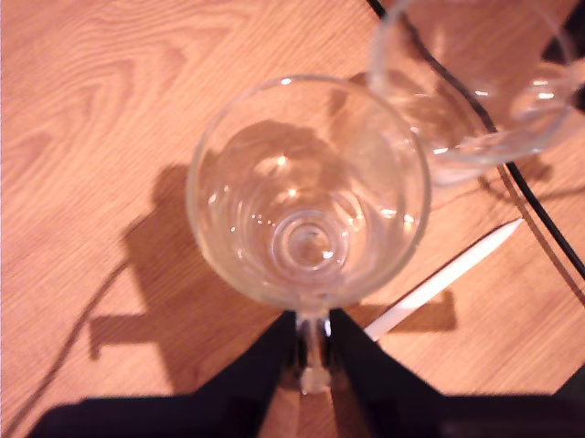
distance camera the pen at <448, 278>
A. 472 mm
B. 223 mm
B.
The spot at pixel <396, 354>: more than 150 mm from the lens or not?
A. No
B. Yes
B.
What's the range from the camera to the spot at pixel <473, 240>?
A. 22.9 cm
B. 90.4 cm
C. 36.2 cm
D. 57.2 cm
A.
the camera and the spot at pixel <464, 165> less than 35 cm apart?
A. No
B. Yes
B.
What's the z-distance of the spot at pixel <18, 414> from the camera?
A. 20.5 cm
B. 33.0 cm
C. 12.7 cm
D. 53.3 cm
A.
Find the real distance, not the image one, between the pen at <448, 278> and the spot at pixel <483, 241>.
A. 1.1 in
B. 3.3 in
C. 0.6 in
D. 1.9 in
A.
